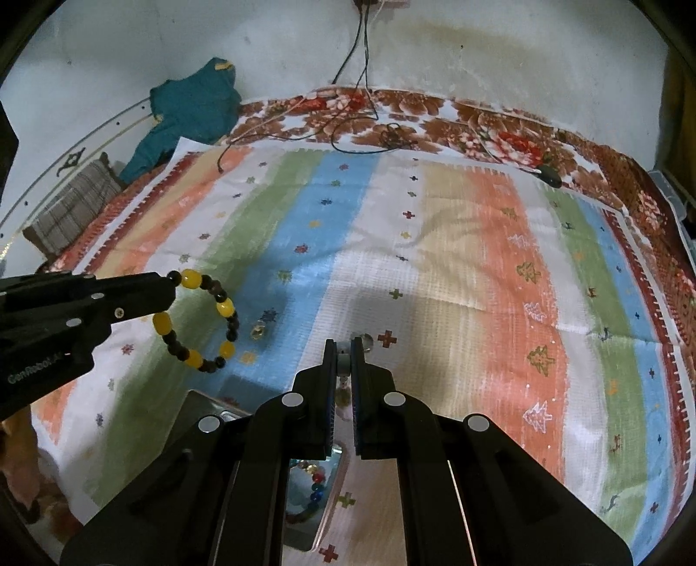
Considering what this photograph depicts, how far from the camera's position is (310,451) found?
6.5 cm

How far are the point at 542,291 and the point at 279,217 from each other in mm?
421

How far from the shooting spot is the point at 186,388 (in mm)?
243

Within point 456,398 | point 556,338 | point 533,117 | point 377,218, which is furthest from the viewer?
point 533,117

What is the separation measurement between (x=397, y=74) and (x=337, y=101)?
8.87 inches

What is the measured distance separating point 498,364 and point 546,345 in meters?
0.08

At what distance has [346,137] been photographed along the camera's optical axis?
2.032 ft

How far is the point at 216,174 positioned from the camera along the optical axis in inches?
21.73

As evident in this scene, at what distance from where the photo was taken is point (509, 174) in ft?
1.63

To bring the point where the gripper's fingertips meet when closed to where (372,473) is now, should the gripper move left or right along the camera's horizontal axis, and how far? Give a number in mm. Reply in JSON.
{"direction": "right", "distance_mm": 21}

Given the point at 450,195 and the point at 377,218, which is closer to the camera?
the point at 377,218

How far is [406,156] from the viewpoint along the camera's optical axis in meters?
0.55

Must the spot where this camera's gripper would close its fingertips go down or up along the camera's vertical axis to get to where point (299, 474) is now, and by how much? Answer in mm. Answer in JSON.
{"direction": "down", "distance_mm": 131}

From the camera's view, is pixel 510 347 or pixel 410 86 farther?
pixel 410 86

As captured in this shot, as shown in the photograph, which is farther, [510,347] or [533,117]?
[533,117]

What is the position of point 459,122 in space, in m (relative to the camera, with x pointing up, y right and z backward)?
(0.468, 0.321, -0.620)

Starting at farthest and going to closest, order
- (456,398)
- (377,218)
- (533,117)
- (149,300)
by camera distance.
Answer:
(533,117)
(377,218)
(456,398)
(149,300)

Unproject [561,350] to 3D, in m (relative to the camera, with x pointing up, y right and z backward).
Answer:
(-0.081, 0.265, -0.245)

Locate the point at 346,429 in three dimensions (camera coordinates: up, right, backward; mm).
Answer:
(-131, -1, -219)

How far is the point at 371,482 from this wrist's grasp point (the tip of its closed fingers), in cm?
14.9

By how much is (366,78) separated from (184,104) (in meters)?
0.67

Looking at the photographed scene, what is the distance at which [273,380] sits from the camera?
257 millimetres

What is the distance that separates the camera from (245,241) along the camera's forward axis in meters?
0.39

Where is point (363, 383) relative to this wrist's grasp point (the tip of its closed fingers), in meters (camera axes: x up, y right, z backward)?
(0.002, 0.004, 0.041)

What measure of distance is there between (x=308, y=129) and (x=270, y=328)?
60.5 cm

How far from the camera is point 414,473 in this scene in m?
0.05

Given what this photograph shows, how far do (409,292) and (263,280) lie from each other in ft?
0.61
